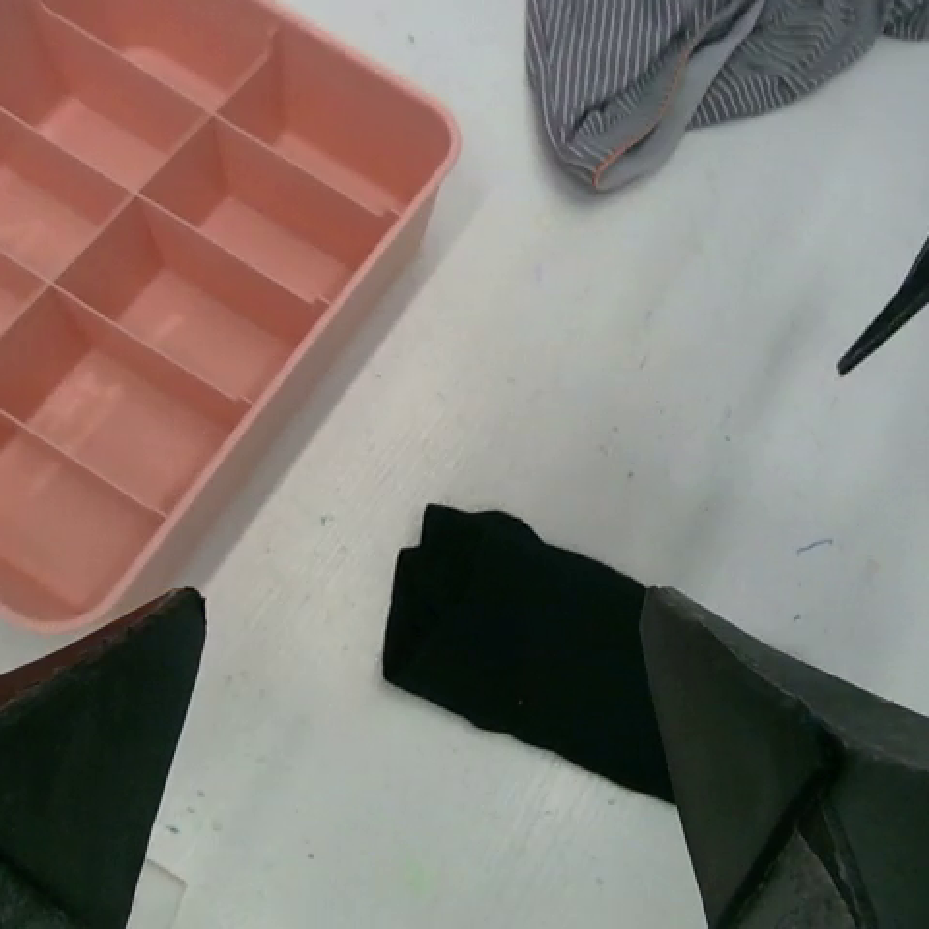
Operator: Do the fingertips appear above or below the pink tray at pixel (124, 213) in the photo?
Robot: below
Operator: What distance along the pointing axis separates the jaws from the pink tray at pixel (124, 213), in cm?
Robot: 25.2 cm
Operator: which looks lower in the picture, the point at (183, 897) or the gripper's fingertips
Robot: the point at (183, 897)
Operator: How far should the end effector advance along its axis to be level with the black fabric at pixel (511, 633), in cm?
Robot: 11.0 cm
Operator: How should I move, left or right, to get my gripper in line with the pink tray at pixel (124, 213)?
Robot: left
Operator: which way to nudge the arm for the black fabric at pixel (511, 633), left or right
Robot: right
